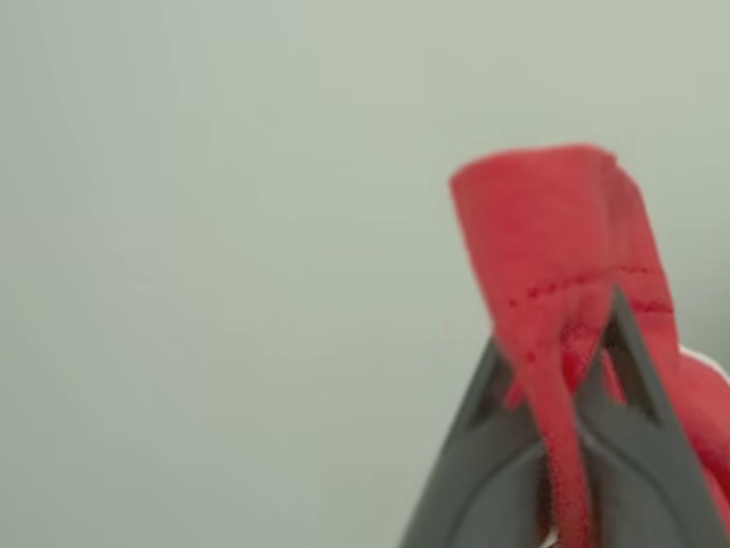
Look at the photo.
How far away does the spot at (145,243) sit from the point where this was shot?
About 0.537 meters.
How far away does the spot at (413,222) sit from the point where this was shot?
About 0.593 meters.
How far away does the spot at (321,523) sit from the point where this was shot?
About 0.646 meters.
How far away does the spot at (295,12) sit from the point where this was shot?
About 0.519 meters.
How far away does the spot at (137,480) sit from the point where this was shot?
About 0.584 meters.
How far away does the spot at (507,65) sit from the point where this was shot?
About 0.577 meters.
